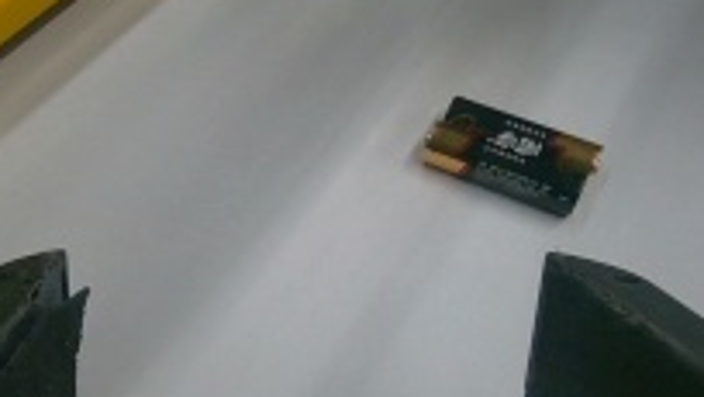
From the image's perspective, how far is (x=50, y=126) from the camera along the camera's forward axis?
0.835 ft

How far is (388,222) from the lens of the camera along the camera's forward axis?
0.794 ft

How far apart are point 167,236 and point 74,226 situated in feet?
0.099

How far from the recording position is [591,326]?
94 millimetres

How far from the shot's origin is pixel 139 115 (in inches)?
10.33

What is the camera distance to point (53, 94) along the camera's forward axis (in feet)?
0.869

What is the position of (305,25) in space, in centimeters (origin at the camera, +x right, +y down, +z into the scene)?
(-1.9, -6.8, 30.4)

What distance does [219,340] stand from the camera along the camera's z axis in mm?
208

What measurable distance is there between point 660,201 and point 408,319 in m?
0.098

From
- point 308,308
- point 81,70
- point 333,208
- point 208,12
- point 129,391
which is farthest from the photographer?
point 208,12

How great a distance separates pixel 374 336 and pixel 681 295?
0.307ft

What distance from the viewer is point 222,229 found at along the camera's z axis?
0.234 metres

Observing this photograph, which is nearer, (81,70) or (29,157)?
(29,157)

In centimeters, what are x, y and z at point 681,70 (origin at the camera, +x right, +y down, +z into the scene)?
(12.2, -4.7, 30.7)

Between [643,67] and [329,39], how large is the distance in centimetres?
11.9

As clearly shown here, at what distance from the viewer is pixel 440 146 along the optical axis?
0.250 meters

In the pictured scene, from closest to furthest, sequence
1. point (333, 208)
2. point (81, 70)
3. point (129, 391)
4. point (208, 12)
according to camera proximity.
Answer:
point (129, 391) < point (333, 208) < point (81, 70) < point (208, 12)

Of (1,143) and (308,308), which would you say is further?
(1,143)

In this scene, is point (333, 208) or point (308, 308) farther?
point (333, 208)

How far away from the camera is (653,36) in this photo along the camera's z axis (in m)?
0.319

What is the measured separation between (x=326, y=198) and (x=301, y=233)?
0.016 m

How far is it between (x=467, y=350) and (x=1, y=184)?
0.157 metres

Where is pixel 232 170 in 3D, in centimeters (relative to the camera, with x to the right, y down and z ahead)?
(-4.0, -0.9, 25.0)
